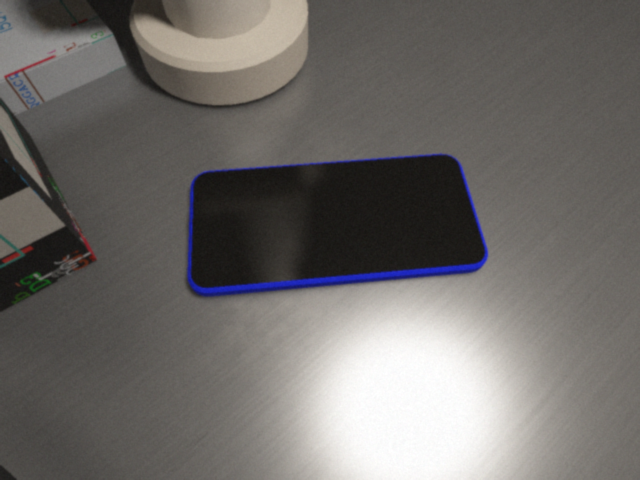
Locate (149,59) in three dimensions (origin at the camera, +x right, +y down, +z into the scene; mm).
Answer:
(-107, -113, 291)

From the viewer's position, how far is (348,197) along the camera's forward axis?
265 millimetres

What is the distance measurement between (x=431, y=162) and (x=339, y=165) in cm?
5.5

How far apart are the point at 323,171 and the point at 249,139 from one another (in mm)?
56

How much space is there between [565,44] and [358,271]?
24.8 centimetres

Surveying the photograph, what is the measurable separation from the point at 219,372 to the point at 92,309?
7.6 cm

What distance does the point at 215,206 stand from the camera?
10.26 inches

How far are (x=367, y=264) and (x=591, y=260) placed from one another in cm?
12.6

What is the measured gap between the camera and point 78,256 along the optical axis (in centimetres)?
24.1

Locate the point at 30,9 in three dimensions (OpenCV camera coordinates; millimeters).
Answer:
(-195, -155, 312)

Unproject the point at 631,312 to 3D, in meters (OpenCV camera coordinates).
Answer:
(0.163, 0.038, 0.243)

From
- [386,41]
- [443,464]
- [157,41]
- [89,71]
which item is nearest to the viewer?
[443,464]

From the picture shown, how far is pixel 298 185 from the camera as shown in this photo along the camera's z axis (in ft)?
0.881

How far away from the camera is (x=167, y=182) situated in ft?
0.912

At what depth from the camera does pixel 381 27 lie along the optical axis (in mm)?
348

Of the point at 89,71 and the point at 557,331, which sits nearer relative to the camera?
the point at 557,331

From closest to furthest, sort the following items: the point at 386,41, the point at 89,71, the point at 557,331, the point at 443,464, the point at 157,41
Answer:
the point at 443,464
the point at 557,331
the point at 157,41
the point at 89,71
the point at 386,41

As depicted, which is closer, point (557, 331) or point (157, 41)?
point (557, 331)

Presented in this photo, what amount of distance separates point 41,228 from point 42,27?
0.563 feet

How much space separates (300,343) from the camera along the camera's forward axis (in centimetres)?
23.3

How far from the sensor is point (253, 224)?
25.6 cm

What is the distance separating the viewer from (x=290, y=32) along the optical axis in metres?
0.292
